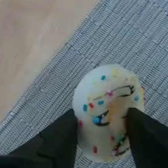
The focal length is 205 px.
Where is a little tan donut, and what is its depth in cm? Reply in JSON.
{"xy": [108, 104], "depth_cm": 10.1}
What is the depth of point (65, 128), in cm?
8.0
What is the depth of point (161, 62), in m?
0.126
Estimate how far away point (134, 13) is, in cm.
12.9
